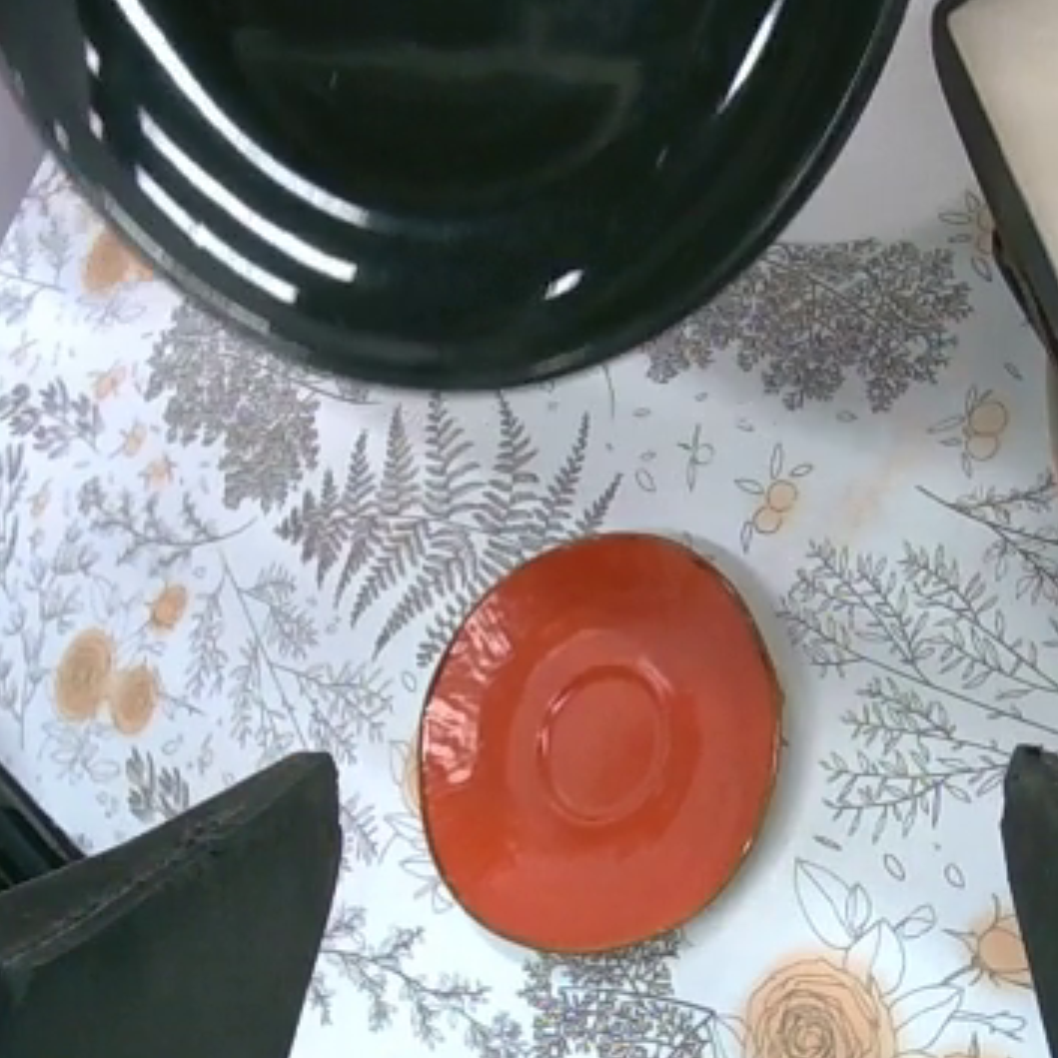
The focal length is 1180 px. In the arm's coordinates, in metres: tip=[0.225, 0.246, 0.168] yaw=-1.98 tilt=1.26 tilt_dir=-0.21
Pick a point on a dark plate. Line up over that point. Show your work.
Dark plate: pixel (445, 139)
Going straight down, the gripper lands at: (1022, 900)
Error right in the picture ≈ -0.028 m
Error up in the picture ≈ 0.097 m
Picture right, in the arm's axes = (cos(yaw), sin(yaw)) = (cos(-1.98), sin(-1.98)) = (-0.398, -0.917)
Picture up, in the arm's axes = (-sin(yaw), cos(yaw)) = (0.917, -0.398)
Move = error right × picture right + error up × picture up = -0.028 × (-0.398, -0.917) + 0.097 × (0.917, -0.398) = (0.100, -0.013) m
Goal = tip + move = (0.225, 0.246) + (0.100, -0.013) = (0.325, 0.233) m
Length of the move = √(0.100² + (-0.013)²) = 0.101 m
Lined up before the move (within 0.02 m)? 0.101 ≥ 0.02, so no
